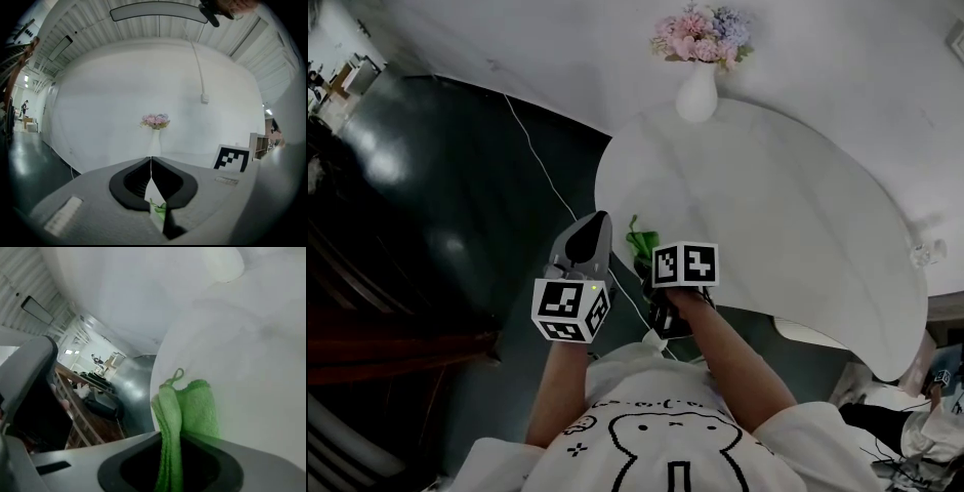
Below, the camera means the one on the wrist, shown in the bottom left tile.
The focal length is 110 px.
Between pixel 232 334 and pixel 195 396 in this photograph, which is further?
pixel 232 334

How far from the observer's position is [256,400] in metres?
0.071

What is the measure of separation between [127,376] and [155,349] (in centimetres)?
134.9

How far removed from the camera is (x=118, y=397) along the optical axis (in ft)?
8.663

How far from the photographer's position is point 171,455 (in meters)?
0.080

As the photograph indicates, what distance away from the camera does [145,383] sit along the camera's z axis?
1.990m

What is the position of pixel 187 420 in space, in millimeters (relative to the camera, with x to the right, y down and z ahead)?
(33, 51, 101)

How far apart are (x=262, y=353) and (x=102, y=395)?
228.2cm

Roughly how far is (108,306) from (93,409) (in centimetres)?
153.5

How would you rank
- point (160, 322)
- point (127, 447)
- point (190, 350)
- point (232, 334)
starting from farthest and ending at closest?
point (160, 322), point (190, 350), point (232, 334), point (127, 447)

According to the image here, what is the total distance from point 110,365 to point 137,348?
2.070 meters

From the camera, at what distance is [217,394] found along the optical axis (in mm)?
109

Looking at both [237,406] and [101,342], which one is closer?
[237,406]

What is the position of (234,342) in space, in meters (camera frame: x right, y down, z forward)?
(0.107, -0.038, 0.123)

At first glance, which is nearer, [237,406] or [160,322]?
[237,406]

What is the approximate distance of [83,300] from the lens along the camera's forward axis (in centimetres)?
164.8

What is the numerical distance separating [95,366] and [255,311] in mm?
4722

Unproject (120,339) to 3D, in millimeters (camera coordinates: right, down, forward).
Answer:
(-745, -679, 2502)

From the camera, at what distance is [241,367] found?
0.099 meters

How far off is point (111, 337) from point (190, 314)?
2880mm

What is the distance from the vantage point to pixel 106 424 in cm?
156.1

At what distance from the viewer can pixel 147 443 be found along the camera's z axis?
7.6 centimetres

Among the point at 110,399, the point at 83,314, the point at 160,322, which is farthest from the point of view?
the point at 83,314
